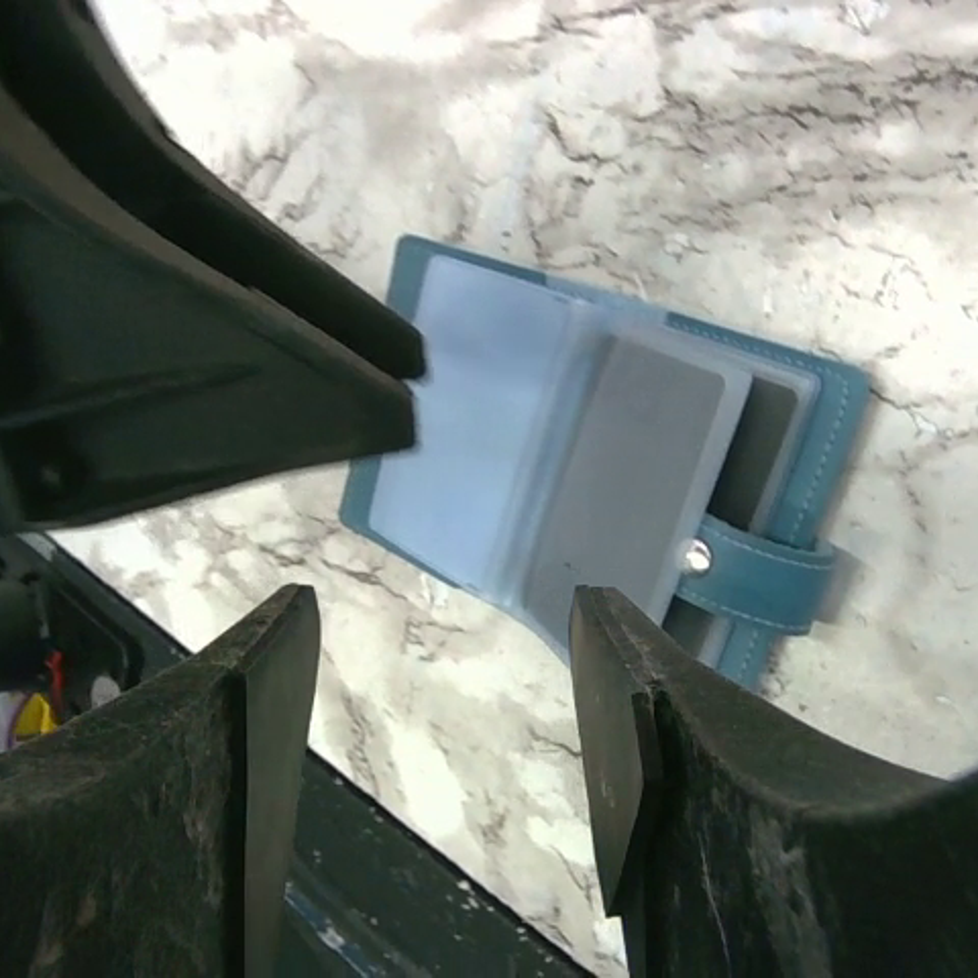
Input: Tell the distance of the fingers tips to the card holder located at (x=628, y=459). Measure in cm.
Output: 9.7 cm
